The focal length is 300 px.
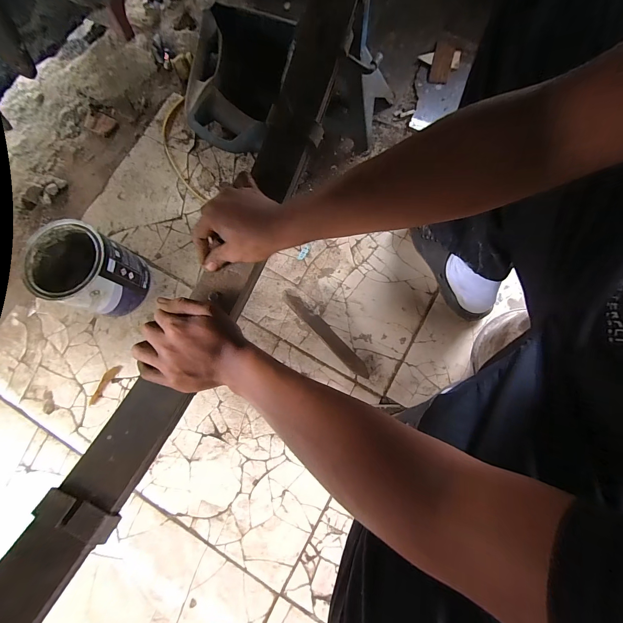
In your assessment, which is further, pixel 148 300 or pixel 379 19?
pixel 379 19

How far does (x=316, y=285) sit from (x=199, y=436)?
39.2 cm

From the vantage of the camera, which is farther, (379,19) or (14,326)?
(379,19)

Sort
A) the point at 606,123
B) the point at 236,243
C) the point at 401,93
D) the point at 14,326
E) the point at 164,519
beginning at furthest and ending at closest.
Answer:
the point at 401,93, the point at 14,326, the point at 164,519, the point at 236,243, the point at 606,123

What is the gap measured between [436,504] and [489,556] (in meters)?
0.033

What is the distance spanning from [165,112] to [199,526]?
0.912m

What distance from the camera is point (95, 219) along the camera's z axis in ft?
2.248

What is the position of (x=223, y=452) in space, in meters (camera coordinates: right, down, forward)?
(-0.173, 0.278, 0.599)

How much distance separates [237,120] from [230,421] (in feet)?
2.115

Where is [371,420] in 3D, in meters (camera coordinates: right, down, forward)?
(0.050, 0.090, 0.252)

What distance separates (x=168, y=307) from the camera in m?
0.360

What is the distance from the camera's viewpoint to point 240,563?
55.3 cm

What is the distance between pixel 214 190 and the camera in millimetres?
707

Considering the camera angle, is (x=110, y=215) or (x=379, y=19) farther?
(x=379, y=19)

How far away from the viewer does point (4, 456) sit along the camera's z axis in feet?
1.919

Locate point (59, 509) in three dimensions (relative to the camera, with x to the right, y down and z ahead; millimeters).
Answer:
(-245, 193, 295)

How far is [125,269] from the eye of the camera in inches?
22.65

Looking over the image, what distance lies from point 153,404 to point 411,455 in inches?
11.75

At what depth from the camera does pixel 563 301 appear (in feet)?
1.195

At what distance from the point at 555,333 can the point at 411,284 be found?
12.33 inches

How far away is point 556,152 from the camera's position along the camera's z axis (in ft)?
0.761

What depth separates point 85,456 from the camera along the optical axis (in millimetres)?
319

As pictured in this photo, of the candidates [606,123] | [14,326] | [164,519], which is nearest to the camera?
[606,123]
